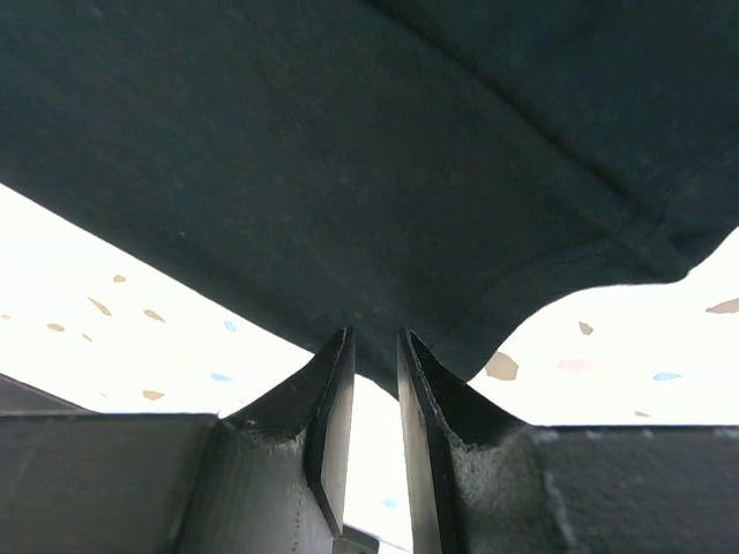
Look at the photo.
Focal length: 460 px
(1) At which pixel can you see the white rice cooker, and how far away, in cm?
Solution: no white rice cooker in view
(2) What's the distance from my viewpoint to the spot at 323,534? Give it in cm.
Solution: 7.5
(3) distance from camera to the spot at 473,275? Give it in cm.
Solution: 15.9
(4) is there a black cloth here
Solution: yep
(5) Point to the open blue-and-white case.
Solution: not in view
